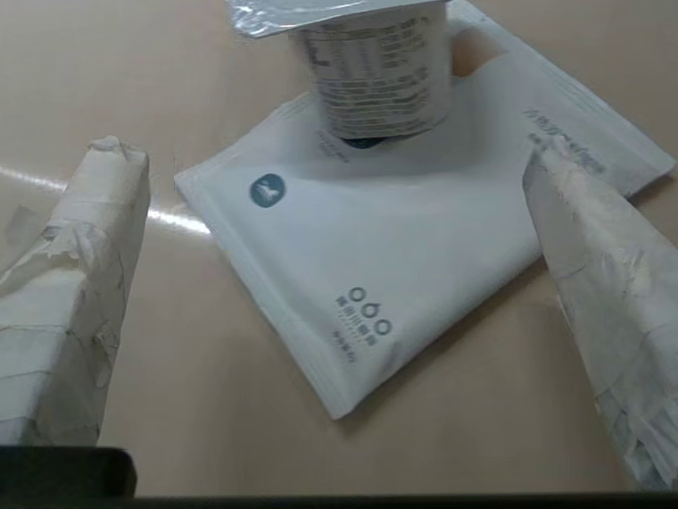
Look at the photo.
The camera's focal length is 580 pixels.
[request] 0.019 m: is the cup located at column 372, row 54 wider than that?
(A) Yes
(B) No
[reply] (A)
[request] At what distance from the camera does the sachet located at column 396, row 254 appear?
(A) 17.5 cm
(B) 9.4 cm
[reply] (A)
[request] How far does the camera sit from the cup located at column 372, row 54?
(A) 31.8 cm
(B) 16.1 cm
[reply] (B)
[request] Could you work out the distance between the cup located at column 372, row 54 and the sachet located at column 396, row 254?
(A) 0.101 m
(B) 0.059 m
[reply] (B)
